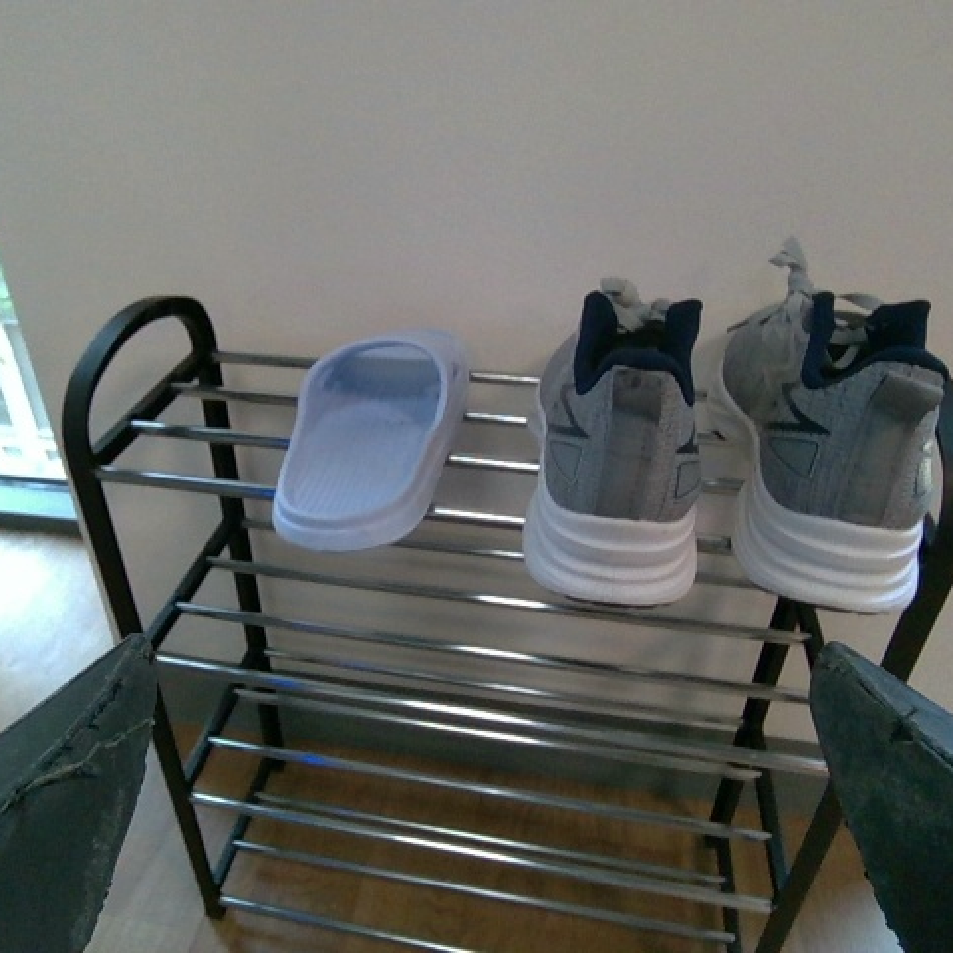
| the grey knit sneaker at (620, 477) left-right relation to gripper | Right. |
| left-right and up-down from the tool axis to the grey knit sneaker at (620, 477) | 8.0 cm right, 10.2 cm down. |
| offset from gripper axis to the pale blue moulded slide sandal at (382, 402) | 3.4 cm left, 14.1 cm down. |
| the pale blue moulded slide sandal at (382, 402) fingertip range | 42.3 cm. |
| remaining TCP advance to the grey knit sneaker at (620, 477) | 22.8 cm. |
